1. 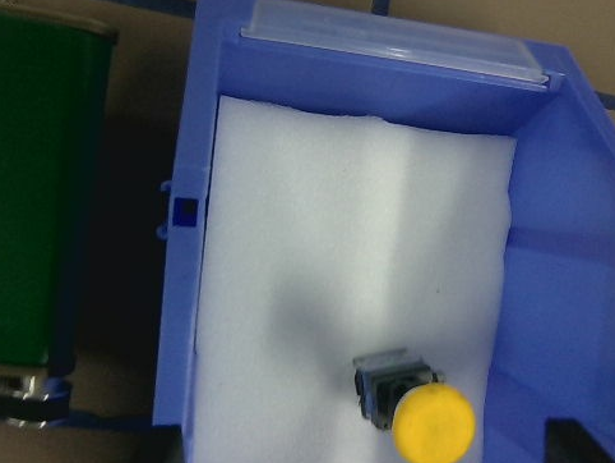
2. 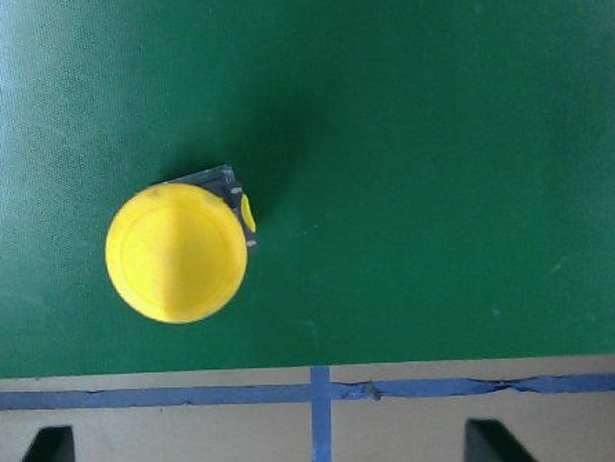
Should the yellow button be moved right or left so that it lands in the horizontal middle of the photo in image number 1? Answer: left
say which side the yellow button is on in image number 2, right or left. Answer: left
